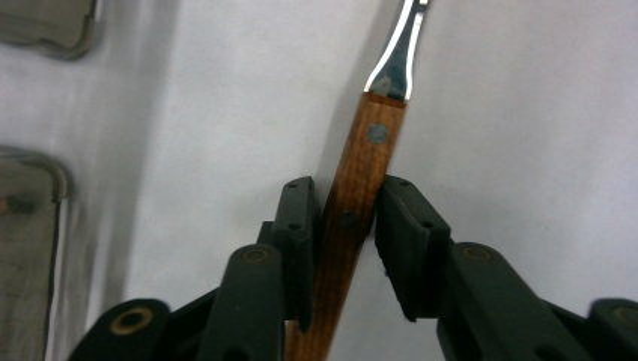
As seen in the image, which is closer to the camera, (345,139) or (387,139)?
(387,139)

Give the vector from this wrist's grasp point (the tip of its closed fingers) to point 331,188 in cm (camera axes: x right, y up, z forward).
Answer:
(-0.6, 0.5, -2.2)

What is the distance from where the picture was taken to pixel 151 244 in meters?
0.112

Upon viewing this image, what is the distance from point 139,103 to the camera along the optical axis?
105 millimetres

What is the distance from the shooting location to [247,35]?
102 mm

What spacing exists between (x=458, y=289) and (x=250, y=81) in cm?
8.3

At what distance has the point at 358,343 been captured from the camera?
0.386ft

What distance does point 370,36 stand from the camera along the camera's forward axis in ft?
0.333

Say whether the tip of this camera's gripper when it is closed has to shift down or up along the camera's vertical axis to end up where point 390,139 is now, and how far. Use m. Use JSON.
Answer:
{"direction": "up", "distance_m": 0.018}

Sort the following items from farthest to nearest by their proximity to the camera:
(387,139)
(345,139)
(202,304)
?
(345,139)
(387,139)
(202,304)

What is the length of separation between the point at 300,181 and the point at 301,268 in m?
0.041

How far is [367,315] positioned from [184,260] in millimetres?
67

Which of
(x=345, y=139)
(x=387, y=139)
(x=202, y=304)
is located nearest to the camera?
(x=202, y=304)

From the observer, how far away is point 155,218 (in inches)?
4.37

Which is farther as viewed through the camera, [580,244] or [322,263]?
[580,244]

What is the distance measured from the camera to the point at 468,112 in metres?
0.105

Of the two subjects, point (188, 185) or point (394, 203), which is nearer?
point (394, 203)

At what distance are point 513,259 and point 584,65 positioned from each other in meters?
0.067

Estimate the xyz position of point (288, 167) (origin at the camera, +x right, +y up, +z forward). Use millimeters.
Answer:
(-10, 4, 108)

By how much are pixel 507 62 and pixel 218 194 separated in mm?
102

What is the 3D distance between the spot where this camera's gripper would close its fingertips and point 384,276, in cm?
2.9

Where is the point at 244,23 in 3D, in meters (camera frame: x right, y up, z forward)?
(-0.023, 0.049, 0.101)

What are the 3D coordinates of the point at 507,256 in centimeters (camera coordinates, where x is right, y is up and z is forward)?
(6.5, -2.6, 11.2)

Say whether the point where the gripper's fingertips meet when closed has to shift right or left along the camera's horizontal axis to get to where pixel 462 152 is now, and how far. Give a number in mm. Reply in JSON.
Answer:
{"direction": "right", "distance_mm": 37}

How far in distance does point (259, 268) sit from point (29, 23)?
0.317 ft

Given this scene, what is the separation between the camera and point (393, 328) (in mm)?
116

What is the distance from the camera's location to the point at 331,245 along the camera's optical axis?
89 millimetres
